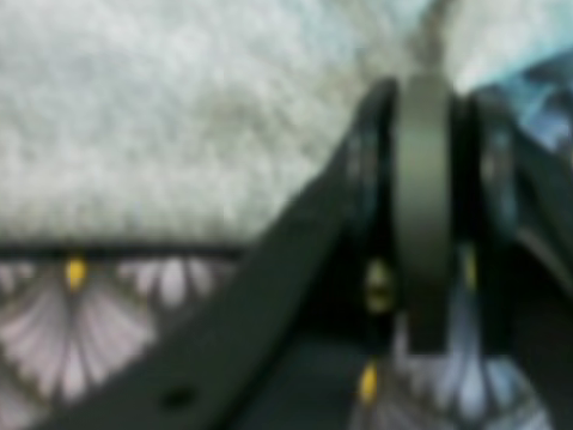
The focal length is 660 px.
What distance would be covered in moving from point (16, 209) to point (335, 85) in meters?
0.059

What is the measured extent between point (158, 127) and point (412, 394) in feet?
0.217

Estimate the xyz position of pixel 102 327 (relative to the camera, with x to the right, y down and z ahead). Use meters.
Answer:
(-0.032, 0.020, 0.134)

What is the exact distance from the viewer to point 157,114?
123mm

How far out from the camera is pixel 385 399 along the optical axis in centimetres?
12.3

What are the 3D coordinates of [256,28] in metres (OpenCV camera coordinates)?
(-0.005, -0.033, 0.119)

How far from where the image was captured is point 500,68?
10.0 cm

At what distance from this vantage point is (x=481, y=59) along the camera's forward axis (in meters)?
0.101

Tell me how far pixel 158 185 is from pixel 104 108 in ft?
0.054

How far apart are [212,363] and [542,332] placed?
0.041 m

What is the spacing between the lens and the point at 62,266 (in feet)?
0.440

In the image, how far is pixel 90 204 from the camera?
125 mm

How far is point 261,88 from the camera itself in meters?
0.119

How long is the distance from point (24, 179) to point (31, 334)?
0.101ft

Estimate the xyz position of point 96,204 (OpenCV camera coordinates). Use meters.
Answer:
(-0.031, -0.002, 0.125)

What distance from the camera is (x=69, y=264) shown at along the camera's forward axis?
13.3 centimetres

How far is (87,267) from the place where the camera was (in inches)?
5.19

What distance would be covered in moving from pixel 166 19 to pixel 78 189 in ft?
0.109
